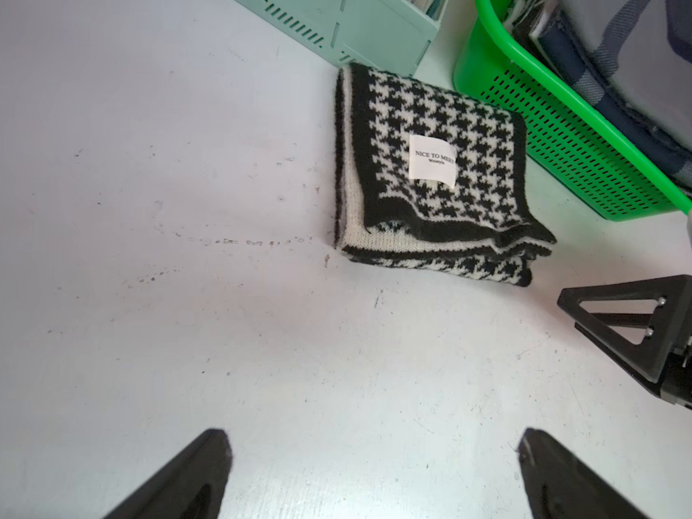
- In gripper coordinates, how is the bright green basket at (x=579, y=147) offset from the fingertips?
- Right by 9.3 inches, up by 1.9 inches, forward by 12.3 inches.
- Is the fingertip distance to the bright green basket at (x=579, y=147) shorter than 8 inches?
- No.
